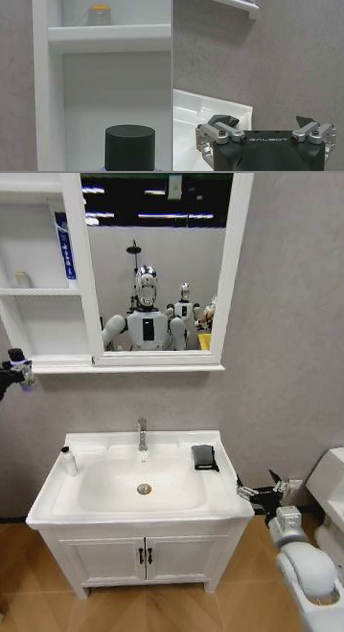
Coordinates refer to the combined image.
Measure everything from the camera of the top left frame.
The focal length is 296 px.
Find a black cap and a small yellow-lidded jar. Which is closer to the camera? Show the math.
Black cap: pixel (129, 166), depth ~ 19.3 cm
Small yellow-lidded jar: pixel (99, 14), depth ~ 40.2 cm
Comparison: 19.3 < 40.2
Answer: black cap
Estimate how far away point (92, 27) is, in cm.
35.1
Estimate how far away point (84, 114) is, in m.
0.452
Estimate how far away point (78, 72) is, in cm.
45.0
